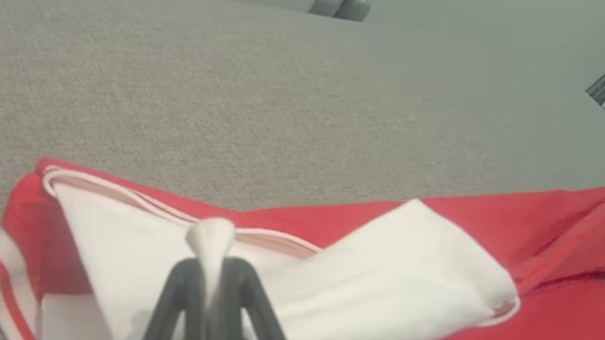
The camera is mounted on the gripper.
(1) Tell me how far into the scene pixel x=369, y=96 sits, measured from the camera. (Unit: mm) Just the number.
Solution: 397
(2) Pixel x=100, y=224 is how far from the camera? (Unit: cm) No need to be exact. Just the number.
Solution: 15
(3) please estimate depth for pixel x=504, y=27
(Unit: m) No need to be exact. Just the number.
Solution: 1.14
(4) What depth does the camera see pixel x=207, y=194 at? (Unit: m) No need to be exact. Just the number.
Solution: 0.25
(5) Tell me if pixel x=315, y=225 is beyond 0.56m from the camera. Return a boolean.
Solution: false
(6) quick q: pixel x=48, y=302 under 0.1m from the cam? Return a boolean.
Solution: false
